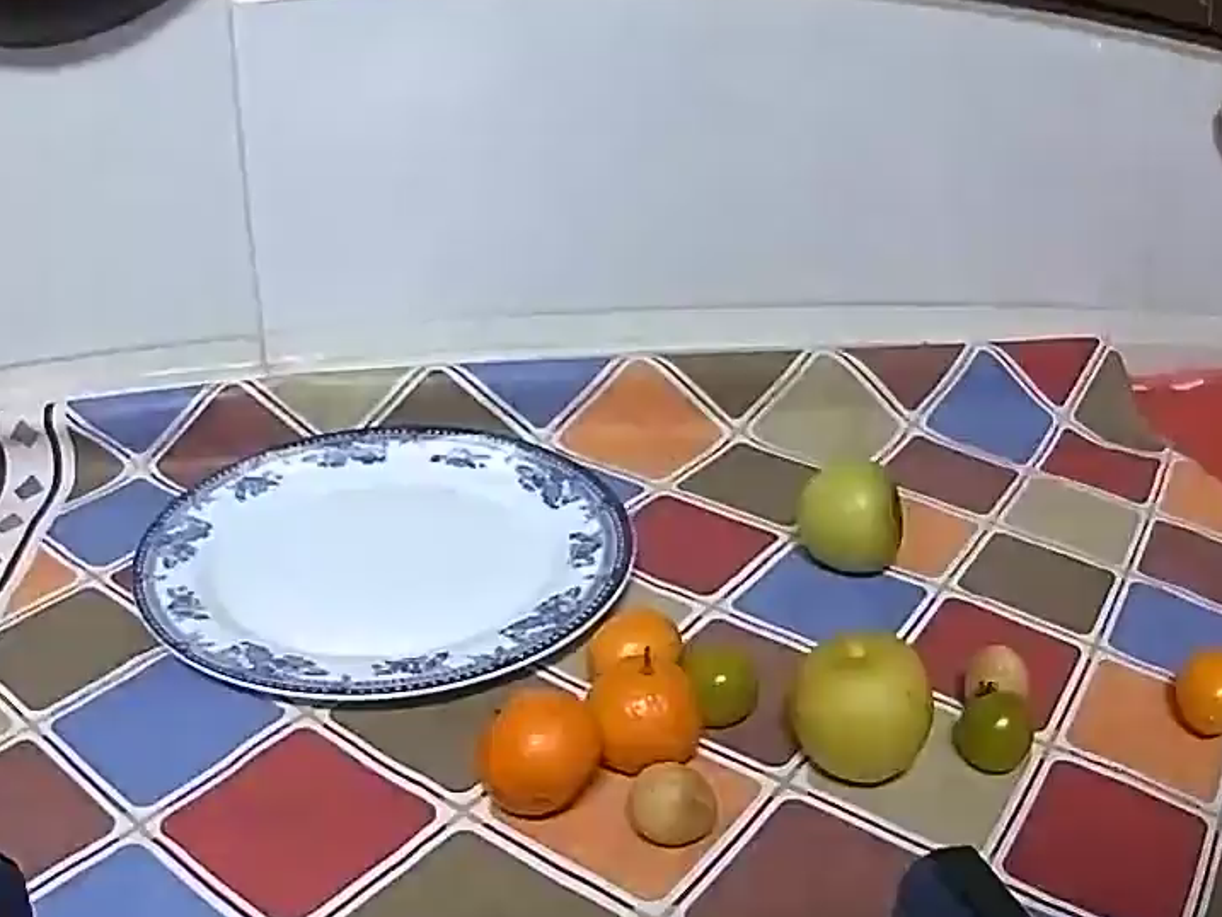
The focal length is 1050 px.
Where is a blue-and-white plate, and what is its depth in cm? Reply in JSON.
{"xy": [365, 563], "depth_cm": 46.3}
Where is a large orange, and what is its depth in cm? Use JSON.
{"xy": [536, 764], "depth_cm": 31.7}
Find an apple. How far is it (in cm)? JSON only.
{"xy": [858, 709], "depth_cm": 31.6}
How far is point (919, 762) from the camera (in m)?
0.342
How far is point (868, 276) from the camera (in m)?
0.575
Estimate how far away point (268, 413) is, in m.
0.548
